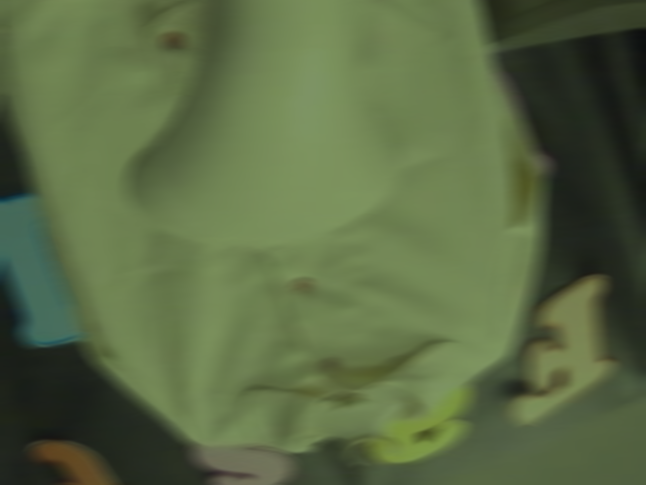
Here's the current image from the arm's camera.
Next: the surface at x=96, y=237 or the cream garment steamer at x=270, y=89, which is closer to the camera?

The cream garment steamer at x=270, y=89

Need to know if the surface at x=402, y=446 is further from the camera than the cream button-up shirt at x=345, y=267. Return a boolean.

True

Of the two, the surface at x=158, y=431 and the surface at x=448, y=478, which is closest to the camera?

The surface at x=158, y=431

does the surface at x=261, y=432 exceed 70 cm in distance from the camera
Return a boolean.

False

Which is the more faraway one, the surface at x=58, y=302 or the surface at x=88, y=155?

The surface at x=58, y=302

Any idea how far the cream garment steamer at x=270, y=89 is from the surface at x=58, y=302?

Approx. 76.7 cm

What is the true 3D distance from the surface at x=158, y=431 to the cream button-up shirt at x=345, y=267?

Approx. 67.5 cm

